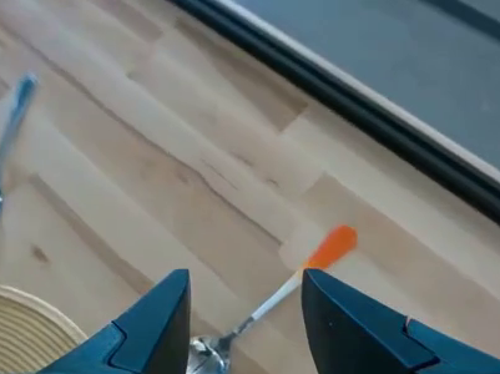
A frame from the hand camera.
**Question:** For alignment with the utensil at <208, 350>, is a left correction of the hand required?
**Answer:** Yes

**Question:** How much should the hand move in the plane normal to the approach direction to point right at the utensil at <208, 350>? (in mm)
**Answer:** You'd move 15 millimeters left and 143 millimeters down.

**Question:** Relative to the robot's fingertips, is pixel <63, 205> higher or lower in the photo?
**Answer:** Pixel <63, 205> is higher in the photo.

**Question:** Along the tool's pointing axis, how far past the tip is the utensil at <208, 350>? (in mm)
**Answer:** The utensil at <208, 350> is 157 millimeters ahead.

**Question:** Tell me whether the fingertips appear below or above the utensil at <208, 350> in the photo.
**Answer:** The fingertips appear above the utensil at <208, 350> in the photo.

